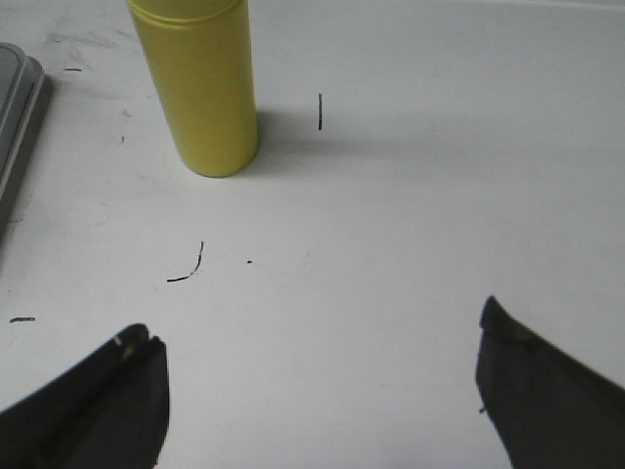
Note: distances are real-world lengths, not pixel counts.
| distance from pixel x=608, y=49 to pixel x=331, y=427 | 42.3 cm |
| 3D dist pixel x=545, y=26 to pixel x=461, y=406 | 36.6 cm |
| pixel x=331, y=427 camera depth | 29.0 cm |
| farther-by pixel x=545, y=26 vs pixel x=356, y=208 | 10.1 cm |
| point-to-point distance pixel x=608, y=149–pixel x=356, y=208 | 21.9 cm |
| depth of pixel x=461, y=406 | 29.9 cm |
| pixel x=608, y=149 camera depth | 39.8 cm |
